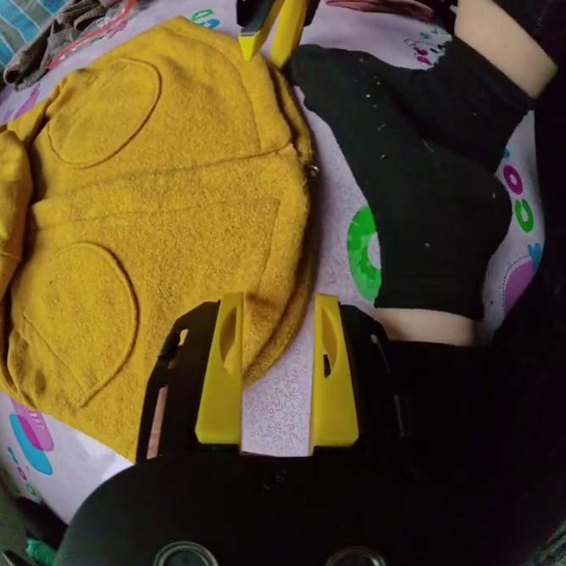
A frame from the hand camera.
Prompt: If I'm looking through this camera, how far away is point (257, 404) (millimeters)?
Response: 214 mm

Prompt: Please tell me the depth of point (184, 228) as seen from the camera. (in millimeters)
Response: 221 mm

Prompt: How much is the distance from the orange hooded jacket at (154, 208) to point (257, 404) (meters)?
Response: 0.226 m

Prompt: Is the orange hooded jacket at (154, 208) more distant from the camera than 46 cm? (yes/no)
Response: no

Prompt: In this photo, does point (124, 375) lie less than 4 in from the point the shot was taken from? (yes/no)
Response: no

